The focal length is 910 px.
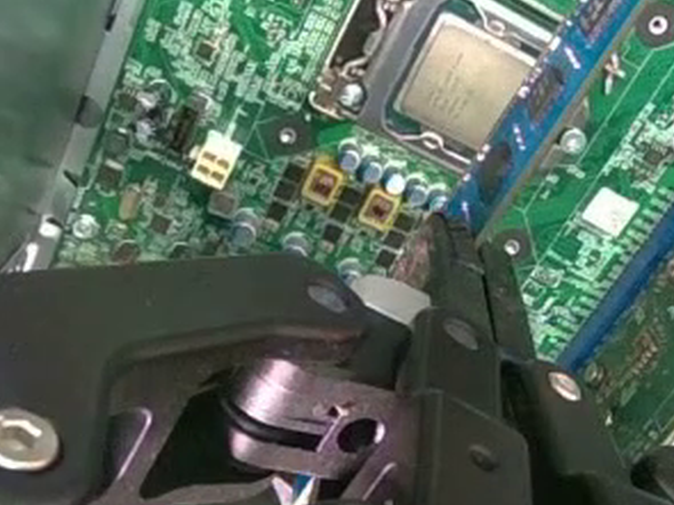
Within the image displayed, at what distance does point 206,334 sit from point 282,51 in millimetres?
170

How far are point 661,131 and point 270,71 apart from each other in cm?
11.1

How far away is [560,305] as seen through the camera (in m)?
0.283

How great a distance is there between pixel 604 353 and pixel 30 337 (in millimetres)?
213

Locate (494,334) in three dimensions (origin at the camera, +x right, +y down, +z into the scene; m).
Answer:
(0.025, 0.013, 0.140)

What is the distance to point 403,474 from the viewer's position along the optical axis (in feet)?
0.302

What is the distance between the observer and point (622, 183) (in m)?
0.264

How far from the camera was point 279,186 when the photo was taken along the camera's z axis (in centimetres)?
27.3

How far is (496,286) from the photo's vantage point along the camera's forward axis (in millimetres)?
153

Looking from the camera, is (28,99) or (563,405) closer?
(563,405)

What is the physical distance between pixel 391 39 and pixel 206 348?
6.56 inches

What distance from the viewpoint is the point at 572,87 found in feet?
0.574

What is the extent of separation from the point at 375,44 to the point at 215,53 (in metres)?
0.045

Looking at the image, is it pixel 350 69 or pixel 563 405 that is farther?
pixel 350 69

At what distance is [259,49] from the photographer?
256 millimetres

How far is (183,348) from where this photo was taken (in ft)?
0.315

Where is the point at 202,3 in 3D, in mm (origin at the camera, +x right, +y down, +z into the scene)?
(-36, -66, 252)

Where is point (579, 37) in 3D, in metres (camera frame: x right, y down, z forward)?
(0.048, -0.042, 0.181)

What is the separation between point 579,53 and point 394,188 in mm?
92

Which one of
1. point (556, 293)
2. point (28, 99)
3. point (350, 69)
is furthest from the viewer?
point (556, 293)

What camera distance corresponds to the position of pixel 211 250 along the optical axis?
0.285m

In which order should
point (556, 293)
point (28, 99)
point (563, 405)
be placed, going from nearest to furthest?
1. point (563, 405)
2. point (28, 99)
3. point (556, 293)

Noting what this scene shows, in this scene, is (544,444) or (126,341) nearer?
(126,341)
